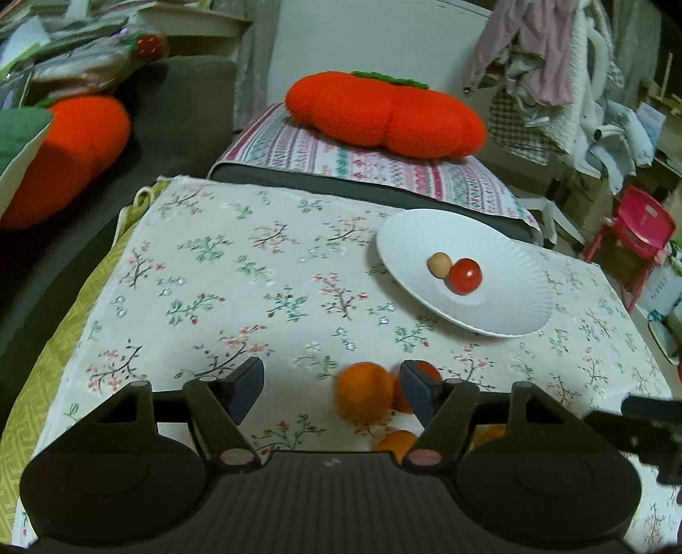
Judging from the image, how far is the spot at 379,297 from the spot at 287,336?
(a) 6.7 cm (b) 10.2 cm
b

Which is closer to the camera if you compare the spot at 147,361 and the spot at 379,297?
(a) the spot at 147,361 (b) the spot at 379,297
a

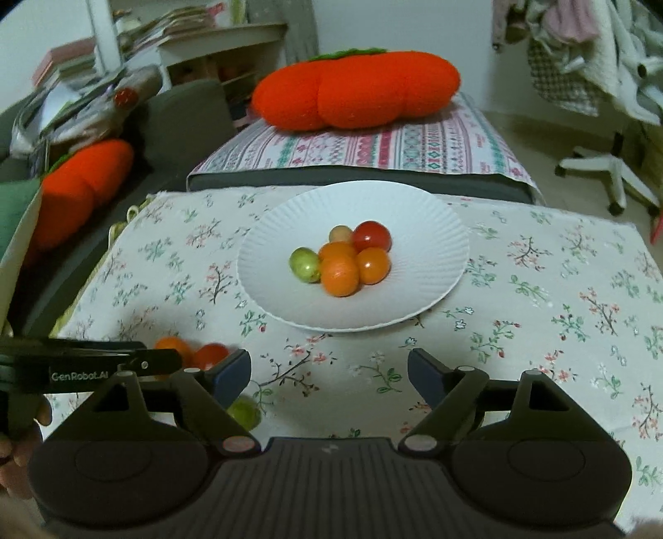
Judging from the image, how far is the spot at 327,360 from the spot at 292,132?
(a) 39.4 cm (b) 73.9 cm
a

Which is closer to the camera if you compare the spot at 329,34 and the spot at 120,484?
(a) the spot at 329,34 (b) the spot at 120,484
b

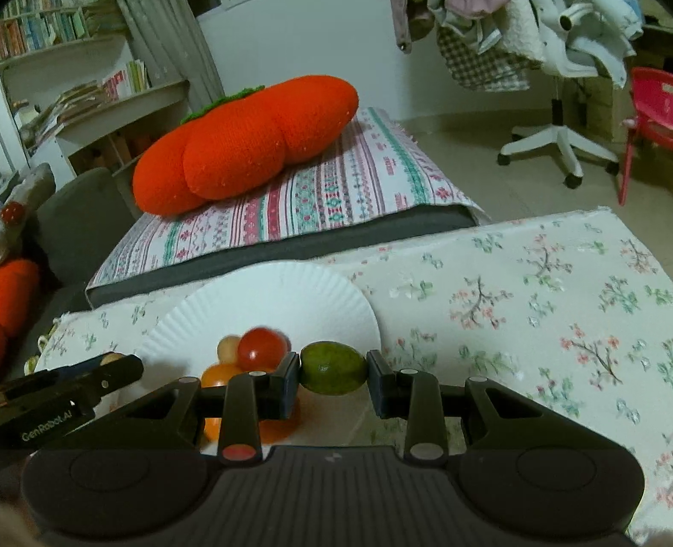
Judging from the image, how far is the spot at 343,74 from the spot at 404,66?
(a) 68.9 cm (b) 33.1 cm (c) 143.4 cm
b

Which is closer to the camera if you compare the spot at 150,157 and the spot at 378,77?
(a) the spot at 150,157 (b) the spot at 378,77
a

